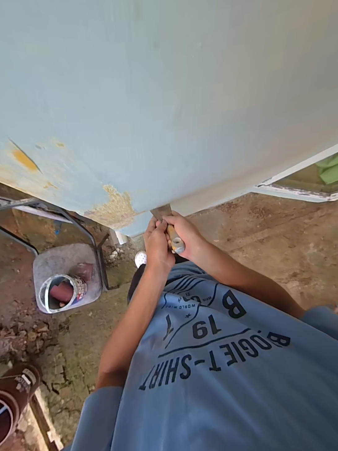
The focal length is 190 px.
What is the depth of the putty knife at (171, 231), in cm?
47.0
